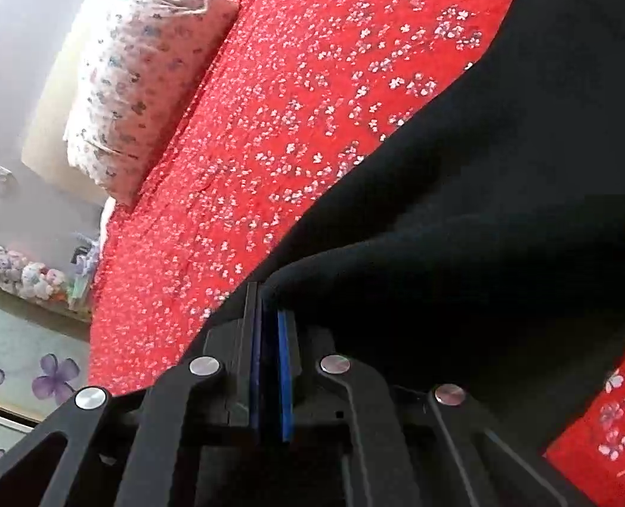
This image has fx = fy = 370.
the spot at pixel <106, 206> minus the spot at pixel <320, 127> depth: 123.6 centimetres
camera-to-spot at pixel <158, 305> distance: 52.8 centimetres
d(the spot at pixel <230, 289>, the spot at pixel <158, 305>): 24.5 centimetres
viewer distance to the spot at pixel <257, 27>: 62.1 centimetres
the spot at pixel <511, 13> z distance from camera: 15.4 centimetres
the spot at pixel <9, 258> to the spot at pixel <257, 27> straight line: 195.4 centimetres
